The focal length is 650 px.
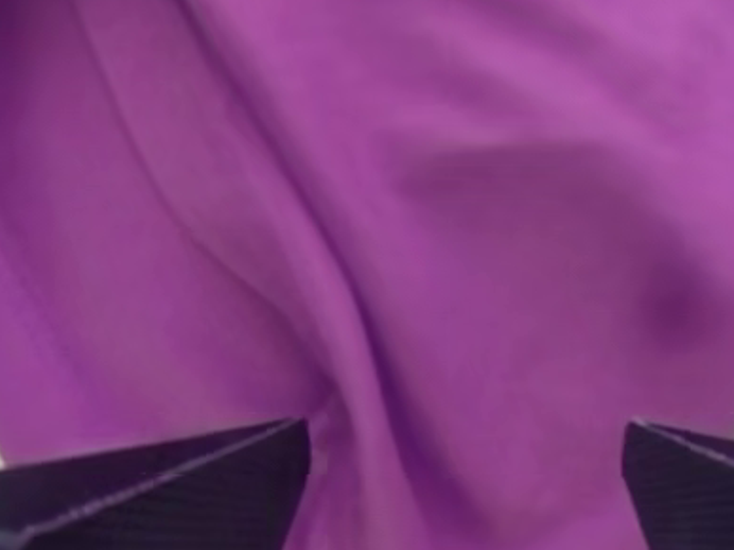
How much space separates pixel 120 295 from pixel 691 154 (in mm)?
122

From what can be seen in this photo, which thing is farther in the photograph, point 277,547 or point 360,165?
point 360,165

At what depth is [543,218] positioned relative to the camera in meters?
0.12

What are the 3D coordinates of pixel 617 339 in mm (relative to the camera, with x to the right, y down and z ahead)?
(50, 13, 124)

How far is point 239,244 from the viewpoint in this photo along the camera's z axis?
12.5 cm

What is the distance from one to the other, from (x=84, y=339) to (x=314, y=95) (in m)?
0.07

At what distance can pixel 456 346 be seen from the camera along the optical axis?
11.9 centimetres

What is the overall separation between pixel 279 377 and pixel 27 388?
0.175 feet

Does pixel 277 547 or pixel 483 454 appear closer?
pixel 277 547

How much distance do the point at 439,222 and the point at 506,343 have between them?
2.6 cm

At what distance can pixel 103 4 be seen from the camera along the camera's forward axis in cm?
12.8

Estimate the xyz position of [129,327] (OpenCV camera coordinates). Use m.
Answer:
(-0.048, 0.010, 0.125)

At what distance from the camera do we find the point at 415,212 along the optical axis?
12.0 cm

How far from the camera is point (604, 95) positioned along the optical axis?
0.12 metres

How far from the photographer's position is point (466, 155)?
0.12 meters

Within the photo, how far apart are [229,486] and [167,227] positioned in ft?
0.21

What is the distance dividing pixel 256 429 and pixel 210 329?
0.04 metres

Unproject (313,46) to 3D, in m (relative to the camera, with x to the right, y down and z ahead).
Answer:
(-0.011, -0.044, 0.122)

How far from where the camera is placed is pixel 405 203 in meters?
0.12

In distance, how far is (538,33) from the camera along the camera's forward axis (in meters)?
0.13

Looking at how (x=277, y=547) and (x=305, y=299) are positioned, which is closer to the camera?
(x=277, y=547)
